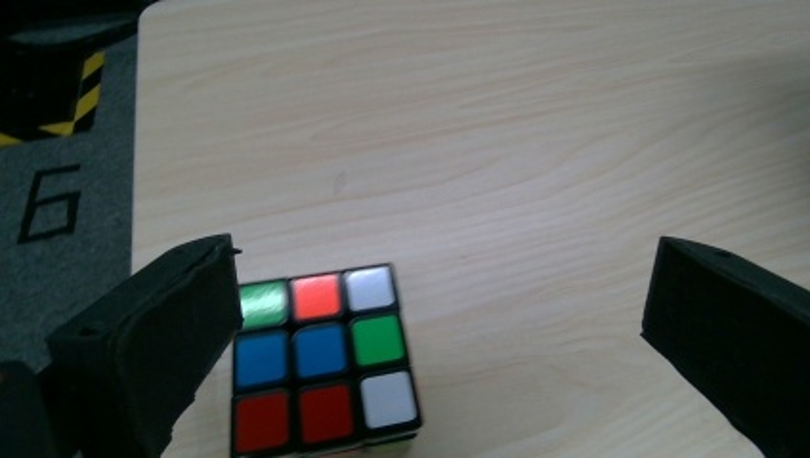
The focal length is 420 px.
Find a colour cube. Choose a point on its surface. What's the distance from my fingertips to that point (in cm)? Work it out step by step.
Where the fingertips would meet: pixel (440, 256), depth ≈ 11.4 cm
Colour cube: pixel (325, 388), depth ≈ 12.8 cm
Ahead = object depth - fingertip depth = 12.8 - 11.4 = 1.4 cm
Right of the fingertips ≈ -3.4 cm
Down from the fingertips ≈ 4.2 cm
Distance = √(ahead² + right² + down²) = √(1.4² + (-3.4)² + 4.2²) = 5.6 cm
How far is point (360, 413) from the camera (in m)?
0.12
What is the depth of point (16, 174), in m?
1.00
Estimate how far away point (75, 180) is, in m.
1.00
